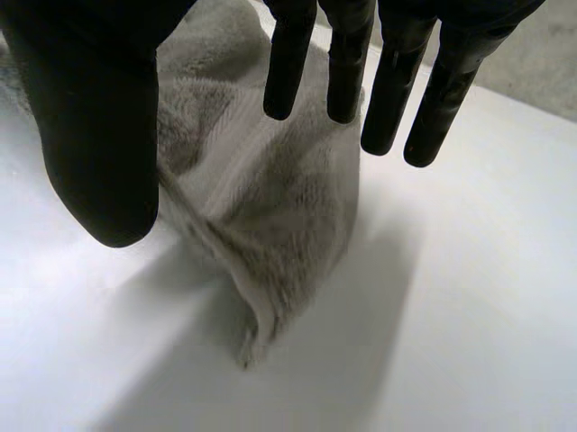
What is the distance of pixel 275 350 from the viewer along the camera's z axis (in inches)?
9.07

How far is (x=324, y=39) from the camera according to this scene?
0.59m

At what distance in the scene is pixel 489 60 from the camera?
22.55 inches

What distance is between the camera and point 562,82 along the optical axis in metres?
0.55

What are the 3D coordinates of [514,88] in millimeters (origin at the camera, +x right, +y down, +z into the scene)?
(375, -204, 576)

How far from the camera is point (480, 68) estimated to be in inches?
22.99

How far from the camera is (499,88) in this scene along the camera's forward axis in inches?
23.00

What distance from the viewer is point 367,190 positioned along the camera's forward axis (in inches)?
13.67

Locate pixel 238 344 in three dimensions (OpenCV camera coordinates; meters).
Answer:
(-0.030, 0.085, 0.229)

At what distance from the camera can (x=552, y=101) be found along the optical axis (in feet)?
1.84

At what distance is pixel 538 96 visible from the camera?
566 millimetres
